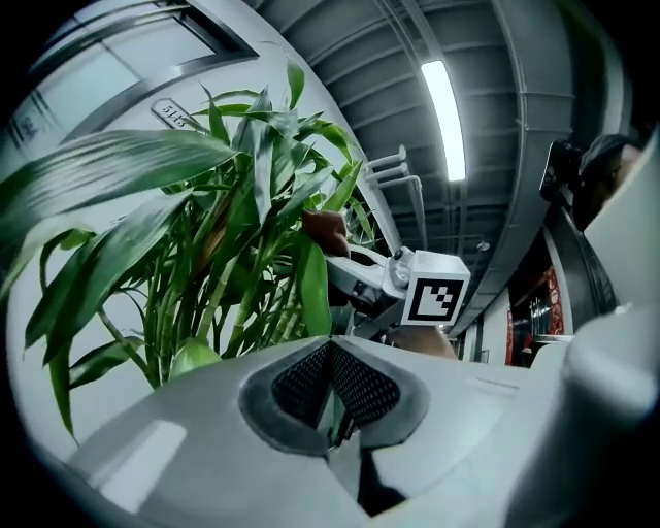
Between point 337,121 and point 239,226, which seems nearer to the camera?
point 239,226

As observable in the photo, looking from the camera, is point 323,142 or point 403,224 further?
point 403,224

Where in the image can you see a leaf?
(311, 278)

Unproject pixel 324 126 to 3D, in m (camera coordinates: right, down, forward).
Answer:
(-0.008, -0.248, 0.234)

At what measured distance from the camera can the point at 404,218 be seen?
2.399m

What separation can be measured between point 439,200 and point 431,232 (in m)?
0.685

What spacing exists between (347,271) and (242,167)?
6.45 inches

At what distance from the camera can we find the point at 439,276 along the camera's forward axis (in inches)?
5.12

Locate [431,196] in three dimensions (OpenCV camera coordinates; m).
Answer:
(1.435, -0.907, 1.855)

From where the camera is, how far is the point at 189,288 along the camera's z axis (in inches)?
4.93

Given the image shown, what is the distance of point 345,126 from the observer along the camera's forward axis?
4.534 feet

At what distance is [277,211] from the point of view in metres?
0.134

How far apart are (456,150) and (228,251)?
1.915 metres

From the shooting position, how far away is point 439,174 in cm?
155.1

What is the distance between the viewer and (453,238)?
7.501 ft

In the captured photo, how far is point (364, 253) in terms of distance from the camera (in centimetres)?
22.9

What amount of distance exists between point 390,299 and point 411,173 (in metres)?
2.000

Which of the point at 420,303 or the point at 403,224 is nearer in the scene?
the point at 420,303
